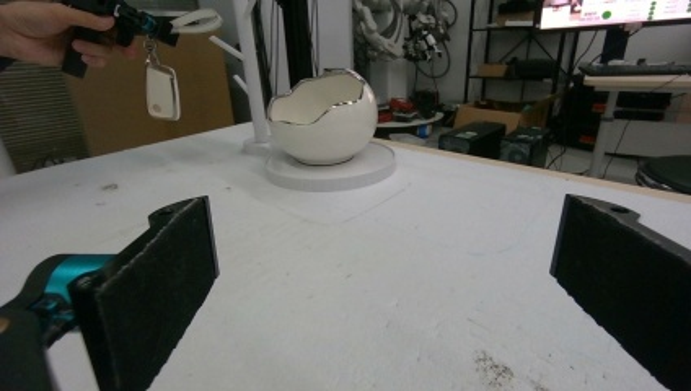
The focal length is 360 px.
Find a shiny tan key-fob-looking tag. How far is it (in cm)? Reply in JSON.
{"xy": [162, 80], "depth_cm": 42.7}
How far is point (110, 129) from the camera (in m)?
1.290
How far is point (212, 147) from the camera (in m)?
0.587
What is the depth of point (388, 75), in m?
2.940
